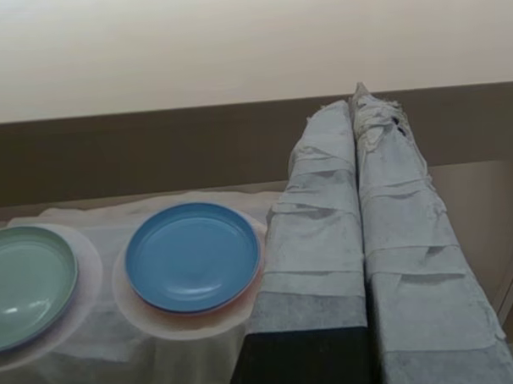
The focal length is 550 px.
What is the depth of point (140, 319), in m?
0.746
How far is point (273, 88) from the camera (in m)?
0.447
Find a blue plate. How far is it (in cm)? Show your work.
Location: (194, 246)
Edges: (132, 285), (252, 230)
Span in the image = √((252 − 132)² + (285 − 230)²) = 132 px
True span ≈ 19.1 cm
Distance from the camera = focal length × true span ÷ span in the image = 550 × 19.1 ÷ 132 = 79.6 cm
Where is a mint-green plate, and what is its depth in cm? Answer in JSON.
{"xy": [2, 288], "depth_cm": 77.6}
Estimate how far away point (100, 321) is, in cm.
75.0
